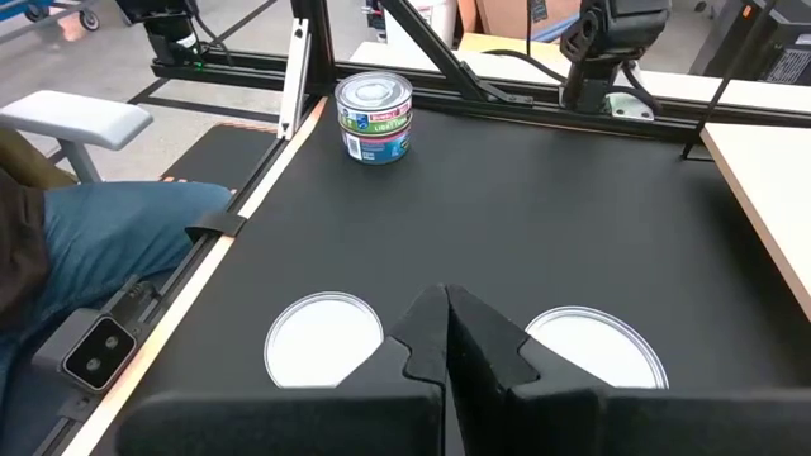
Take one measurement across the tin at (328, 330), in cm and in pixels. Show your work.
Actual size ~ 8.4 cm
Edges: (276, 383), (360, 299)
Size in pixels = sqrt((360 - 276)**2 + (383 - 299)**2) = 119 px
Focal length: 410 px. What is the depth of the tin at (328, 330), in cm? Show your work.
Depth = focal length * actual size / size in pixels = 410 * 8.4 / 119 = 28.9 cm
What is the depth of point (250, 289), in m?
0.371
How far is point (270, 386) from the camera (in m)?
0.310
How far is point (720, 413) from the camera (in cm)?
3.4
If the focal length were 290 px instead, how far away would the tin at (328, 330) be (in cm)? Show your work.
Depth = focal length * actual size / size in pixels = 290 * 8.4 / 119 = 20.5 cm
